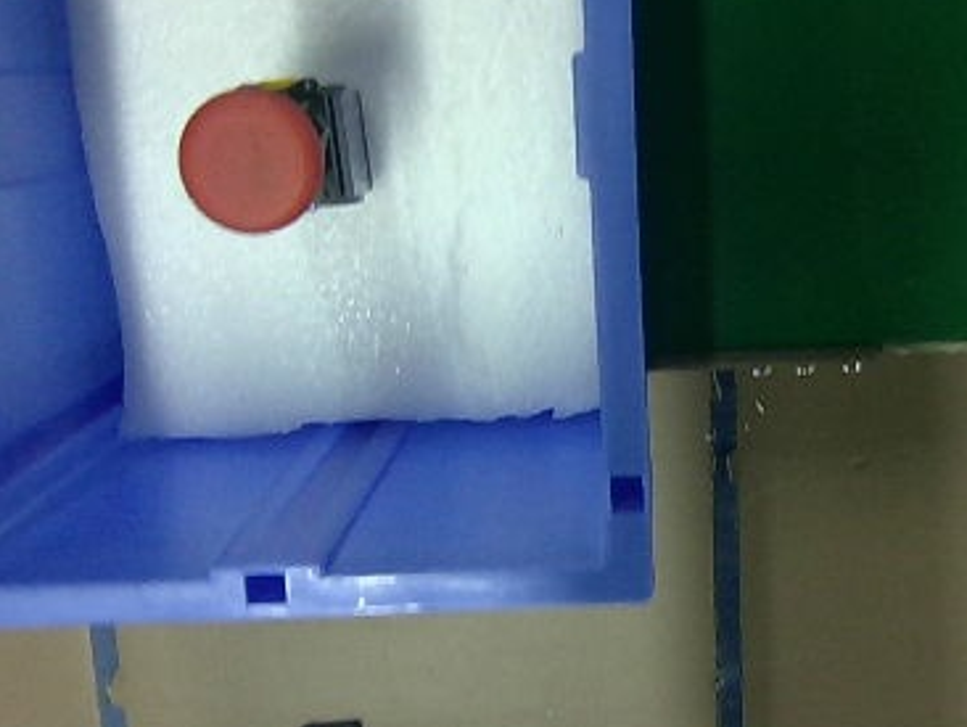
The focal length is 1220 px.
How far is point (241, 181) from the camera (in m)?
0.327
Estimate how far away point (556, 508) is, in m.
0.356
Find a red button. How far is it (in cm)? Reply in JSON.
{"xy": [249, 154], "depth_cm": 32.6}
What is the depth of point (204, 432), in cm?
42.0
